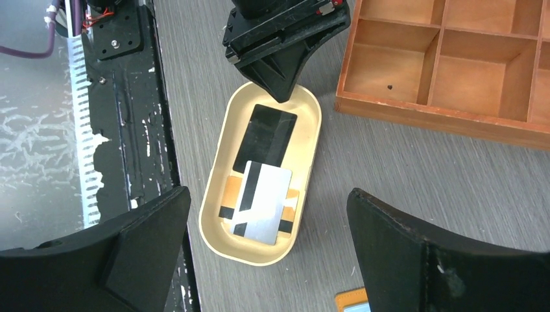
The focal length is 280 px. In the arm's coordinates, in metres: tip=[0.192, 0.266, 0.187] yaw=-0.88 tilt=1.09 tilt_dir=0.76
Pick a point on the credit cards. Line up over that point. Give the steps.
Credit cards: at (263, 205)
Spot straight below the gripper: (289, 206)
Gap right in the picture: about -0.029 m
Gap up in the picture: about 0.003 m
Picture right, in the arm's axes = (cos(yaw), sin(yaw)) = (cos(-0.88), sin(-0.88)) = (0.637, -0.771)
Picture up, in the arm's axes = (-sin(yaw), cos(yaw)) = (0.771, 0.637)
Move = gap right * picture right + gap up * picture up = -0.029 * (0.637, -0.771) + 0.003 * (0.771, 0.637) = (-0.016, 0.024) m
Goal = tip + move = (0.192, 0.266) + (-0.016, 0.024) = (0.176, 0.290) m
Distance to move = sqrt((-0.016)^2 + 0.024^2) = 0.029 m
Lined up before the move (within 0.02 m)? 0.029 >= 0.02, so no
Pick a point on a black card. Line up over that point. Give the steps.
Black card: at (267, 134)
Spot straight below the gripper: (289, 206)
Gap right in the picture: about -0.024 m
Gap up in the picture: about 0.085 m
Picture right, in the arm's axes = (cos(yaw), sin(yaw)) = (cos(-0.88), sin(-0.88)) = (0.637, -0.771)
Picture up, in the arm's axes = (-sin(yaw), cos(yaw)) = (0.771, 0.637)
Move = gap right * picture right + gap up * picture up = -0.024 * (0.637, -0.771) + 0.085 * (0.771, 0.637) = (0.050, 0.073) m
Goal = tip + move = (0.192, 0.266) + (0.050, 0.073) = (0.242, 0.339) m
Distance to move = sqrt(0.050^2 + 0.073^2) = 0.088 m
Lined up before the move (within 0.02 m)? 0.088 >= 0.02, so no
